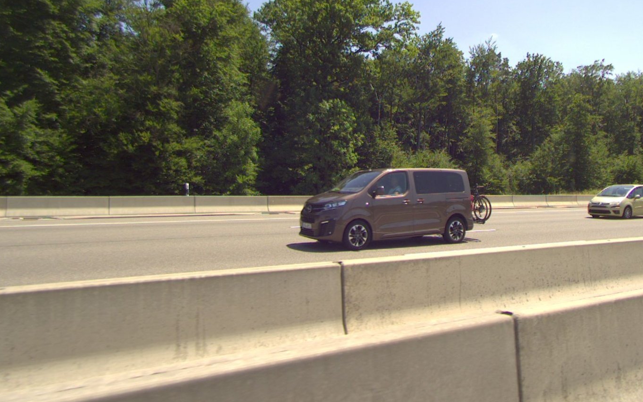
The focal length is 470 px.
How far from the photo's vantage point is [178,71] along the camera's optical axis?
41575 millimetres

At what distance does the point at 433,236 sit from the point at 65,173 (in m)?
32.7

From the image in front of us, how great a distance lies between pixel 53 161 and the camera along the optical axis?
35723mm

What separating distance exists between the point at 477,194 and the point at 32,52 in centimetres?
4437

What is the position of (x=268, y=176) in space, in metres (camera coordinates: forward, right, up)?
(49.97, -5.47, 2.50)

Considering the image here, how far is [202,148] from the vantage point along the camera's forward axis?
133 ft

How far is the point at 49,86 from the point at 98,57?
7.42 meters

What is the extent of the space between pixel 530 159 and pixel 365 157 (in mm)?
34102

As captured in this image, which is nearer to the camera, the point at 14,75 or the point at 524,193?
the point at 524,193

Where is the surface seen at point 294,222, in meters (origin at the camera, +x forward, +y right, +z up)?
(16.58, -0.93, -0.70)

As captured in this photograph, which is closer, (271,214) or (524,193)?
(524,193)

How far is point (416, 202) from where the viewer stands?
1140cm

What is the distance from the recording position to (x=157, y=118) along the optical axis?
124 ft

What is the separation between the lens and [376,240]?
11.7 meters

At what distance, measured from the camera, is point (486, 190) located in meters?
12.3

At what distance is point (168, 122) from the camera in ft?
125

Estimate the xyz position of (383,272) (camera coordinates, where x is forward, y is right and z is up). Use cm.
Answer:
(404, 54, -59)

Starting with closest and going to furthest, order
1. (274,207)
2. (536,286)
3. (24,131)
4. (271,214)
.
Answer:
1. (536,286)
2. (271,214)
3. (274,207)
4. (24,131)

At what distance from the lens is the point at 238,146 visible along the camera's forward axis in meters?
48.0

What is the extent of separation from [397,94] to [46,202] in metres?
61.5

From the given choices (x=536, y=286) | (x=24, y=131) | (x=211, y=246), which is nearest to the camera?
(x=536, y=286)

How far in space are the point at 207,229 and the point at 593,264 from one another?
36.0 feet

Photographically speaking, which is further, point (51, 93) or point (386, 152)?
point (386, 152)
